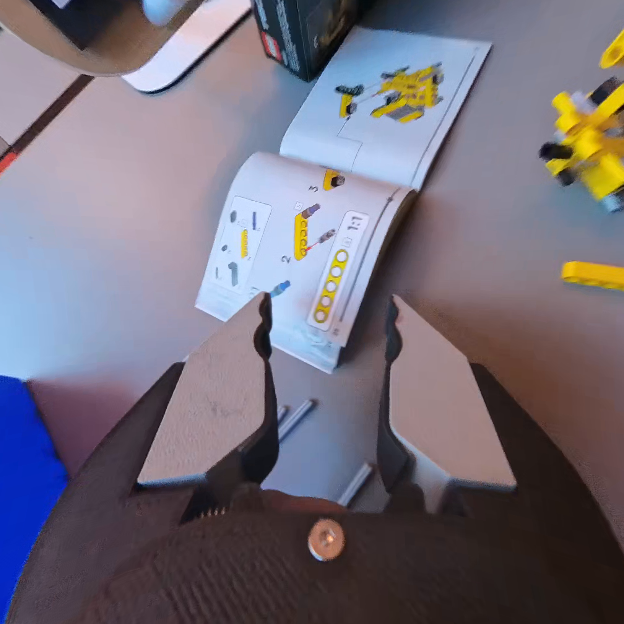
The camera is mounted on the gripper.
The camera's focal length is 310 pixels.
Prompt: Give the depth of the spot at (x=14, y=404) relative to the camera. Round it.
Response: Somewhere near 8 inches.

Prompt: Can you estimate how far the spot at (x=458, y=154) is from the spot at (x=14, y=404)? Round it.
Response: Estimated: 12 inches.

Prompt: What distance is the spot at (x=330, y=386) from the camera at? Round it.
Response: I'd say 7 inches.

